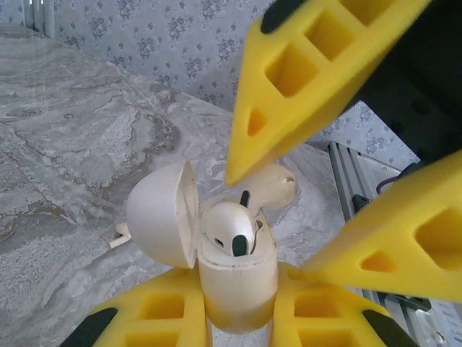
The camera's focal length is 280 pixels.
The range from the camera to the earbud at (229, 224) is 3 inches.
